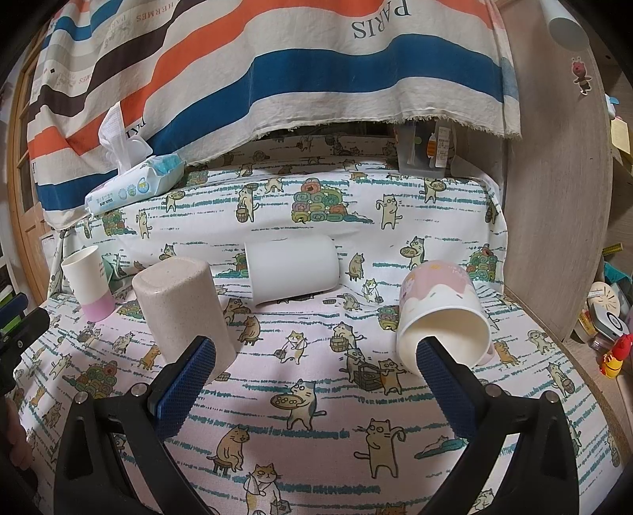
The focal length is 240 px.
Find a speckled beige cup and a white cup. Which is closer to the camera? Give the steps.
Speckled beige cup: at (177, 296), depth ≈ 15.7 cm
White cup: at (302, 265), depth ≈ 28.5 cm
Depths: 15.7 < 28.5
Answer: speckled beige cup
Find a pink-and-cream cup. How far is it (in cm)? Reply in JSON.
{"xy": [440, 304], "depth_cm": 16.0}
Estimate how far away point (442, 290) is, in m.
0.174
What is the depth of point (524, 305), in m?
0.260
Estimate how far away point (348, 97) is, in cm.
27.7
